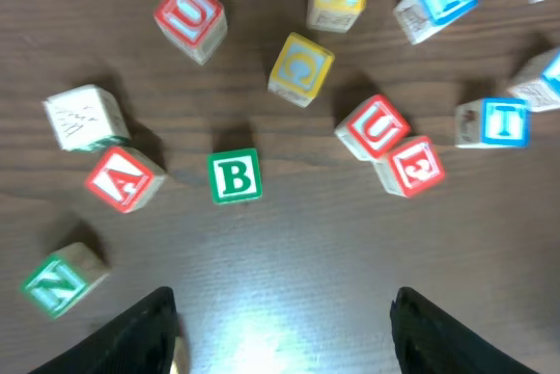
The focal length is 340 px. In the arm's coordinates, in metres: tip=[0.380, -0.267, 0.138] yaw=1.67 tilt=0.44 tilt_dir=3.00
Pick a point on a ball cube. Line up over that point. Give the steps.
Ball cube: at (559, 76)
Spot straight below the gripper: (257, 230)
Offset right in the image: about 0.193 m
Offset up in the image: about 0.103 m
Image right, in the arm's axes = (cos(yaw), sin(yaw)) = (cos(1.67), sin(1.67)) = (-0.099, 0.995)
Image up, in the arm's axes = (-sin(yaw), cos(yaw)) = (-0.995, -0.099)
Move = offset right * image right + offset up * image up = 0.193 * (-0.099, 0.995) + 0.103 * (-0.995, -0.099) = (-0.122, 0.182) m
Goal = tip + move = (0.380, -0.267) + (-0.122, 0.182) = (0.258, -0.085) m
Distance to move = sqrt((-0.122)^2 + 0.182^2) = 0.219 m
Lined up to begin with (within 0.02 m)? 0.219 >= 0.02, so no
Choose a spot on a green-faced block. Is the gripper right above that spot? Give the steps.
Green-faced block: at (233, 166)
Spot straight below the gripper: (257, 230)
Offset right in the image: about -0.016 m
Offset up in the image: about 0.044 m
Image right, in the arm's axes = (cos(yaw), sin(yaw)) = (cos(1.67), sin(1.67)) = (-0.099, 0.995)
Image up, in the arm's axes = (-sin(yaw), cos(yaw)) = (-0.995, -0.099)
Move = offset right * image right + offset up * image up = -0.016 * (-0.099, 0.995) + 0.044 * (-0.995, -0.099) = (-0.042, -0.020) m
Goal = tip + move = (0.380, -0.267) + (-0.042, -0.020) = (0.338, -0.287) m
Distance to move = sqrt((-0.042)^2 + (-0.020)^2) = 0.047 m
Lined up (within 0.02 m)? 0.047 >= 0.02, so no
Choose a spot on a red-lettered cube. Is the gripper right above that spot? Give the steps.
Red-lettered cube: at (374, 128)
Spot straight below the gripper: (257, 230)
Offset right in the image: about 0.070 m
Offset up in the image: about 0.067 m
Image right, in the arm's axes = (cos(yaw), sin(yaw)) = (cos(1.67), sin(1.67)) = (-0.099, 0.995)
Image up, in the arm's axes = (-sin(yaw), cos(yaw)) = (-0.995, -0.099)
Move = offset right * image right + offset up * image up = 0.070 * (-0.099, 0.995) + 0.067 * (-0.995, -0.099) = (-0.074, 0.063) m
Goal = tip + move = (0.380, -0.267) + (-0.074, 0.063) = (0.306, -0.204) m
Distance to move = sqrt((-0.074)^2 + 0.063^2) = 0.097 m
Lined up (within 0.02 m)? 0.097 >= 0.02, so no
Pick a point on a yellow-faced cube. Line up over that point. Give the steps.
Yellow-faced cube: at (305, 60)
Spot straight below the gripper: (257, 230)
Offset right in the image: about 0.027 m
Offset up in the image: about 0.107 m
Image right, in the arm's axes = (cos(yaw), sin(yaw)) = (cos(1.67), sin(1.67)) = (-0.099, 0.995)
Image up, in the arm's axes = (-sin(yaw), cos(yaw)) = (-0.995, -0.099)
Move = offset right * image right + offset up * image up = 0.027 * (-0.099, 0.995) + 0.107 * (-0.995, -0.099) = (-0.109, 0.016) m
Goal = tip + move = (0.380, -0.267) + (-0.109, 0.016) = (0.271, -0.251) m
Distance to move = sqrt((-0.109)^2 + 0.016^2) = 0.110 m
Lined up to begin with (within 0.02 m)? 0.110 >= 0.02, so no
